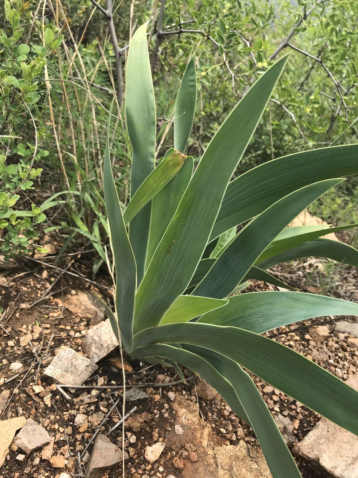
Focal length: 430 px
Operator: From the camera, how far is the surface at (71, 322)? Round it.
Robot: 0.82 meters.
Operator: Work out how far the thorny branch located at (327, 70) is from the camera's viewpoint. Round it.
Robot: 0.93 meters.
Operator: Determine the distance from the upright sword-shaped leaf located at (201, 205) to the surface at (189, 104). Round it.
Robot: 0.23 meters.
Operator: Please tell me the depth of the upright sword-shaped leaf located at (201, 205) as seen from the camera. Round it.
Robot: 0.55 meters.
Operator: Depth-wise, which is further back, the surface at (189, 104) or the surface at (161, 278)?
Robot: The surface at (189, 104).
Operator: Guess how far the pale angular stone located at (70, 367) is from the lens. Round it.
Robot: 0.72 meters.
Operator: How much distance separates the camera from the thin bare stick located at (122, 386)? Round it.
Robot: 0.73 meters.
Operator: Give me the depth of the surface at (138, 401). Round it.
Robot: 0.73 meters.
